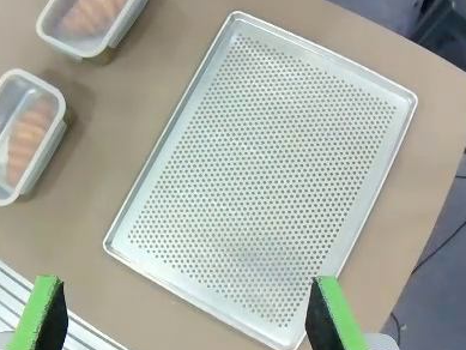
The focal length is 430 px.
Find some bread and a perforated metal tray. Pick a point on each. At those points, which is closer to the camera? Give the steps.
Bread: at (90, 16), depth ≈ 68.3 cm
Perforated metal tray: at (250, 199), depth ≈ 59.0 cm
Compare the depths: 59.0 < 68.3
Closer to the camera: perforated metal tray
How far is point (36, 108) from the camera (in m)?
0.670
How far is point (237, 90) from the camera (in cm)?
62.0
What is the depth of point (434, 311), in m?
1.295
